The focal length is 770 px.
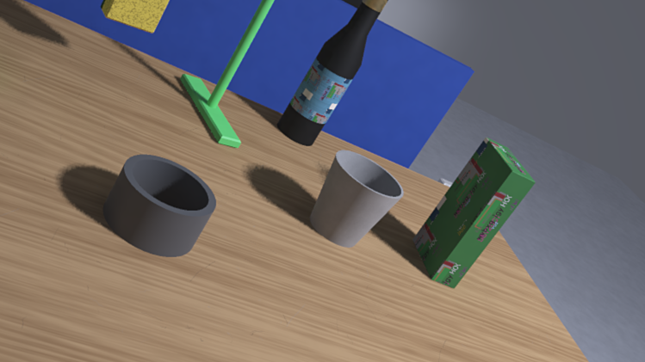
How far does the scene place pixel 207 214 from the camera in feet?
2.26

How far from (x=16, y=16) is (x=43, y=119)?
0.801 ft

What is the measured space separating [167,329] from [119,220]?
12.1cm

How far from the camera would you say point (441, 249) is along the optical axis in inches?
37.48

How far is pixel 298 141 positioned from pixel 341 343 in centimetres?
42.8

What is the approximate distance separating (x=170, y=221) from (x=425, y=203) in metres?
0.58

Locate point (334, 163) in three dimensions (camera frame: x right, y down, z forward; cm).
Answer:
(1.4, -2.0, 87.4)

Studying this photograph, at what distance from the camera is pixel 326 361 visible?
0.69m

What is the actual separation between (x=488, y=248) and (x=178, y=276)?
60.1 cm

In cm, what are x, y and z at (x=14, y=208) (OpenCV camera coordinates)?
(-25.5, 2.3, 63.0)

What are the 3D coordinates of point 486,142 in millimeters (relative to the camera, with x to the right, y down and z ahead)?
(202, -48, 954)

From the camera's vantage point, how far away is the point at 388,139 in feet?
5.04

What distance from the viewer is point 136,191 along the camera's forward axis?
26.01 inches

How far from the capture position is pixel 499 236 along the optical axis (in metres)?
1.22

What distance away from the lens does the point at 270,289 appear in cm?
73.6

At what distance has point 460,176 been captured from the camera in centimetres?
97.6

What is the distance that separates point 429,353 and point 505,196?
218 millimetres

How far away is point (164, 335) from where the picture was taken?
0.60m
